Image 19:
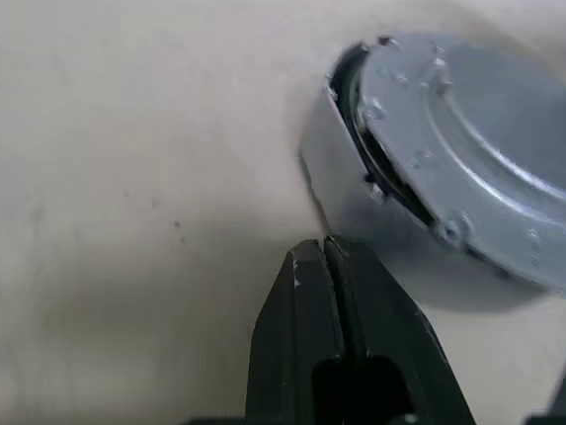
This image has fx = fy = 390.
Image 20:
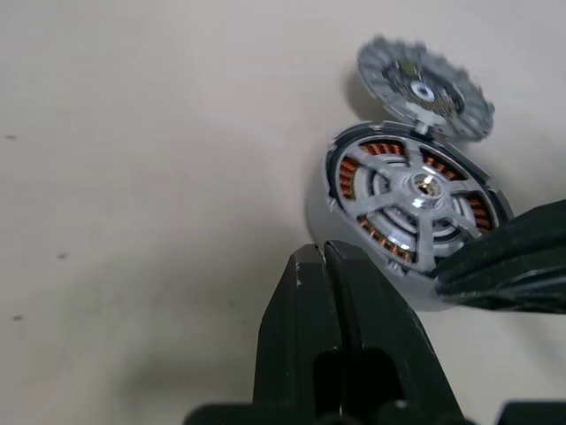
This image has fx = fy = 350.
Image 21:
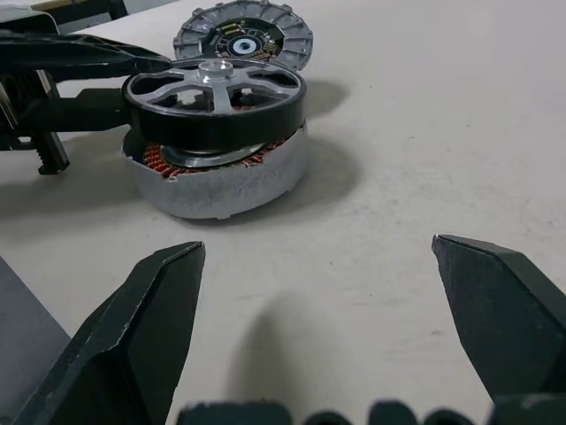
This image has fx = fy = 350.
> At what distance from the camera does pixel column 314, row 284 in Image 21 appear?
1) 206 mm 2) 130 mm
2
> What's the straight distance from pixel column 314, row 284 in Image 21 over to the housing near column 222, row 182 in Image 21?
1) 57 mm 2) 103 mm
1
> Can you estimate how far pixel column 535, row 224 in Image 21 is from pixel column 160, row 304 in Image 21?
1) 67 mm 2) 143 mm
2
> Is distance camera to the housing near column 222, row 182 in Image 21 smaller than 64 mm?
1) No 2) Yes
1
